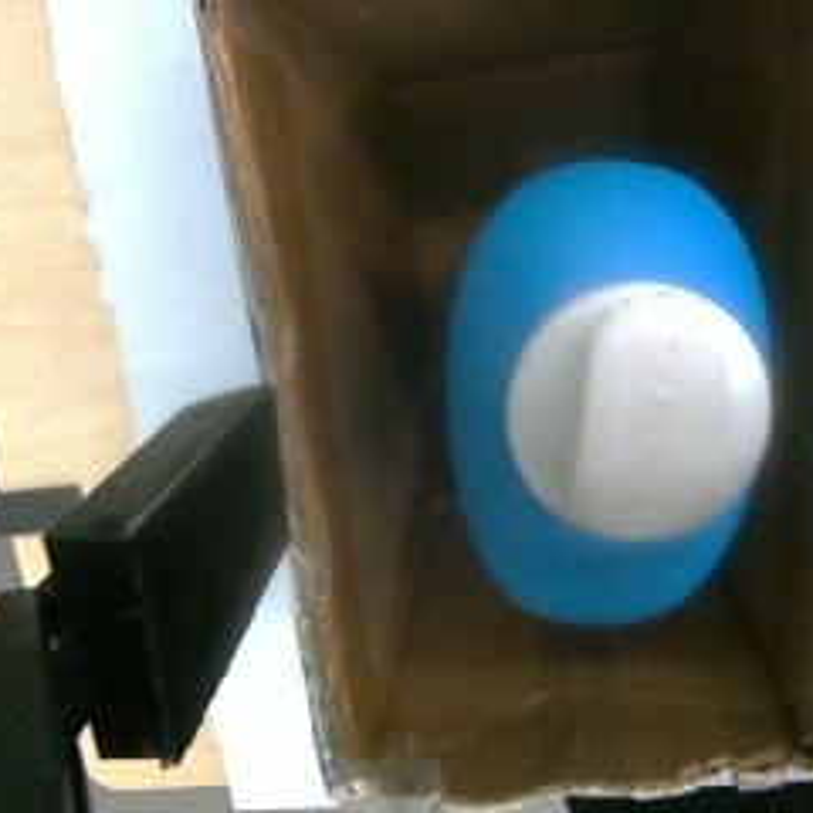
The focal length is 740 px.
Edge to edge, the white cap spans 31 millimeters.
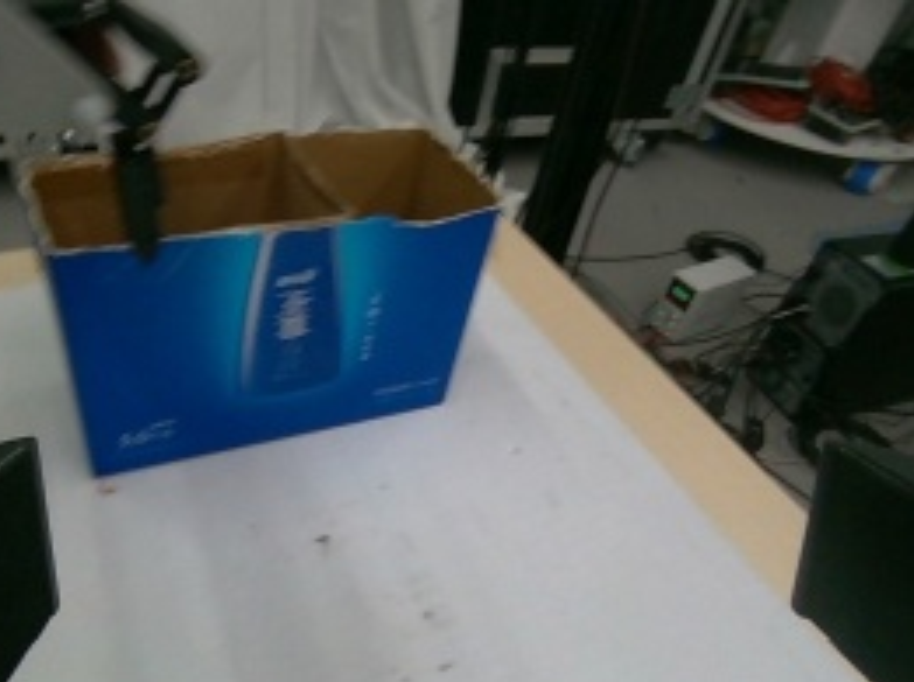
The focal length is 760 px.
Edge to edge, the box at (253, 341) spans 242 millimeters.
